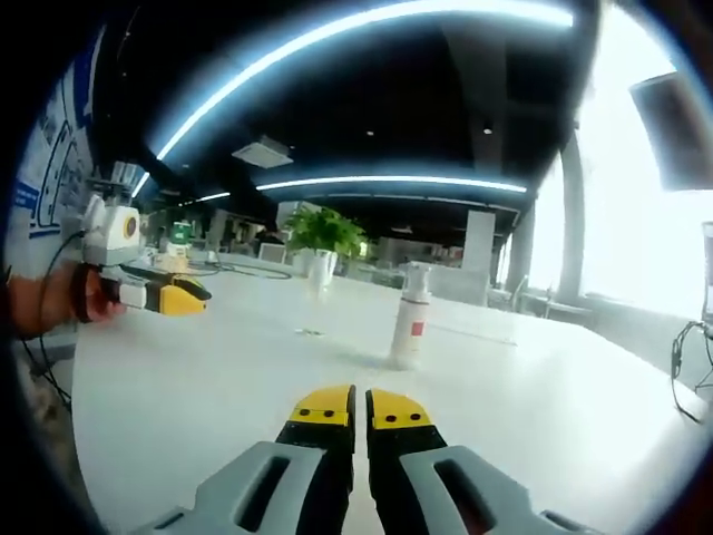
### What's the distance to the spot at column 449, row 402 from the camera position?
About 18.6 centimetres from the camera.

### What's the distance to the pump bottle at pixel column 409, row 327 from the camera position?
About 25.2 centimetres from the camera.

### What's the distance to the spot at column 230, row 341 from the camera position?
About 23.1 centimetres from the camera.

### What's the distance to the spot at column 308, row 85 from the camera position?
About 196.1 centimetres from the camera.

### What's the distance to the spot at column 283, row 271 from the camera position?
About 111.2 centimetres from the camera.

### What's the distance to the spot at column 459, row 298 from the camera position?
About 112.4 centimetres from the camera.

